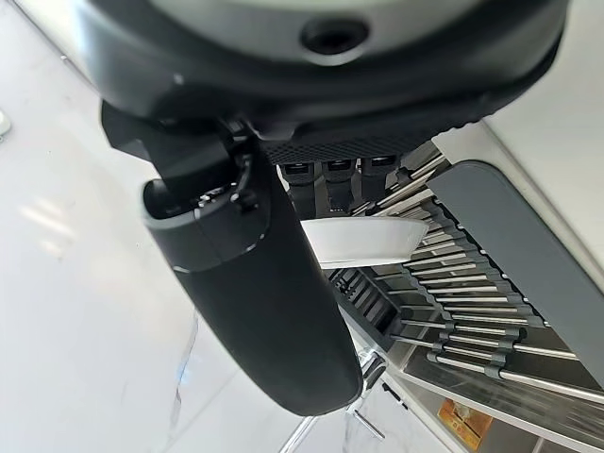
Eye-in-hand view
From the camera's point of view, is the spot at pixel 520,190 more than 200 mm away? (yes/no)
No.

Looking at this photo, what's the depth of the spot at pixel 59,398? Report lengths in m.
Roughly 0.400 m.

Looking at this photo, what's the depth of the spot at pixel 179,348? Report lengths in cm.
Roughly 46.0 cm.

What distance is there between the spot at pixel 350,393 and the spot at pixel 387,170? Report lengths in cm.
Roughly 9.0 cm.

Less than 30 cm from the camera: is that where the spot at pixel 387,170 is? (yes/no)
Yes.

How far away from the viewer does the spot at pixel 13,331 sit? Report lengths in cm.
Roughly 39.5 cm.

